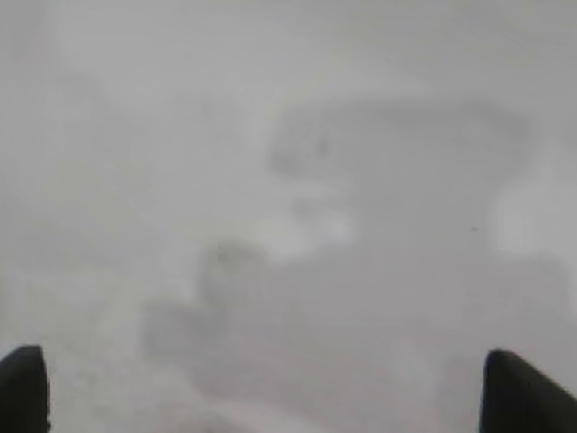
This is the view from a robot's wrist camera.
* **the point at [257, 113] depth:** 26 centimeters
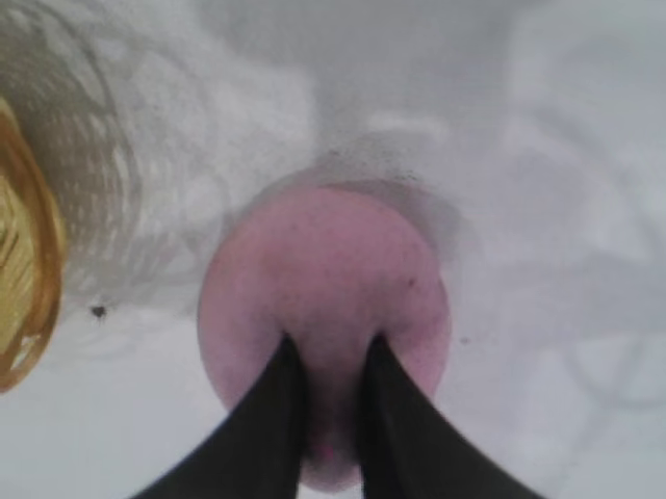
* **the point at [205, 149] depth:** 14 centimeters
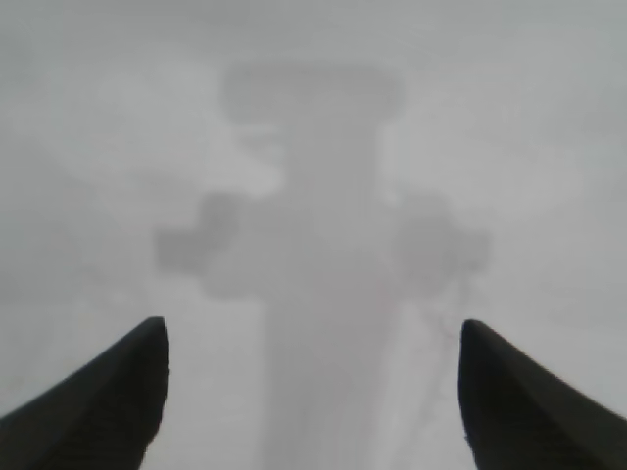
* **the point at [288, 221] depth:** 26 centimeters
